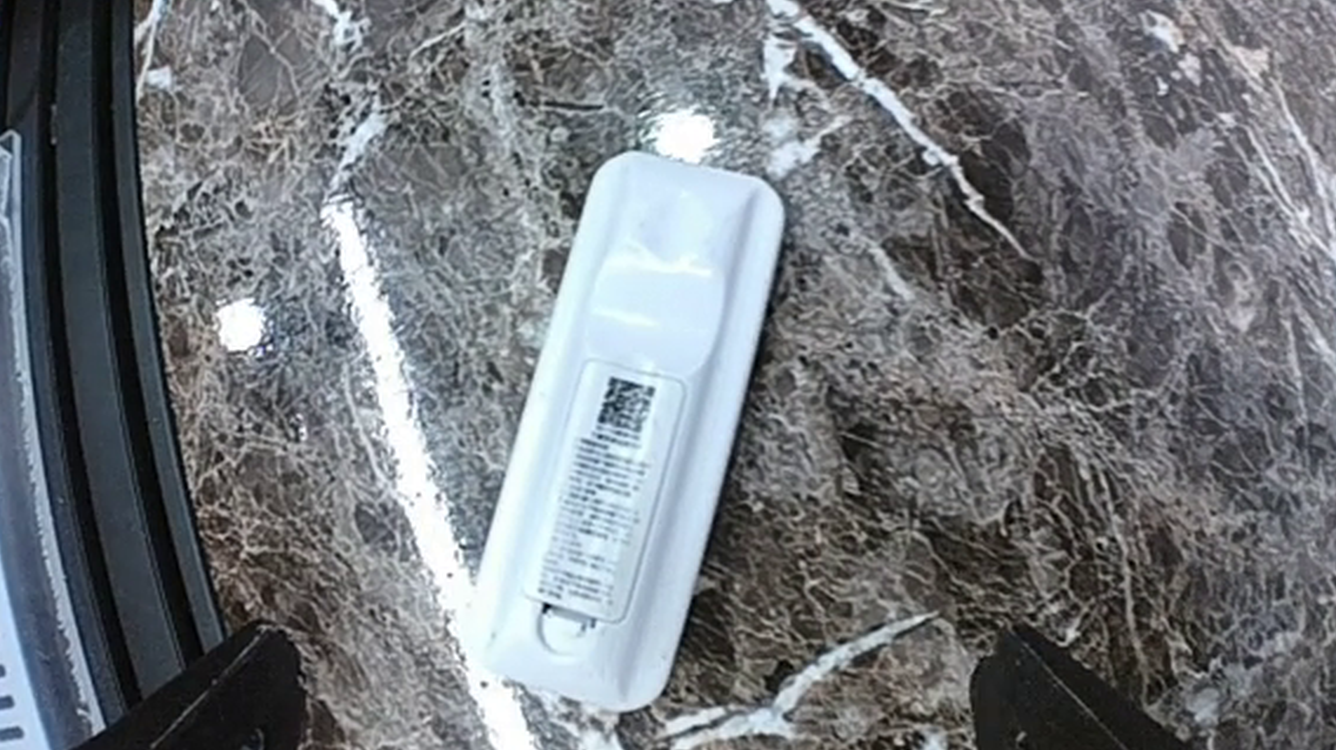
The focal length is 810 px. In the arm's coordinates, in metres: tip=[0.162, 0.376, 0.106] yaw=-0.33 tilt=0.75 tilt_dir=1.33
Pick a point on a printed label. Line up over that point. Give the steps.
Printed label: at (622, 424)
Going straight down, the gripper lands at: (672, 610)
Gap right in the picture ≈ -0.010 m
Gap up in the picture ≈ 0.042 m
Picture right, in the arm's axes = (cos(yaw), sin(yaw)) = (cos(-0.33), sin(-0.33)) = (0.946, -0.324)
Picture up, in the arm's axes = (-sin(yaw), cos(yaw)) = (0.324, 0.946)
Move = gap right × picture right + gap up × picture up = -0.010 × (0.946, -0.324) + 0.042 × (0.324, 0.946) = (0.004, 0.043) m
New position = tip + move = (0.162, 0.376) + (0.004, 0.043) = (0.166, 0.419) m
Distance to move = √(0.004² + 0.043²) = 0.043 m
Lined up to begin with (within 0.02 m)? 0.043 ≥ 0.02, so no
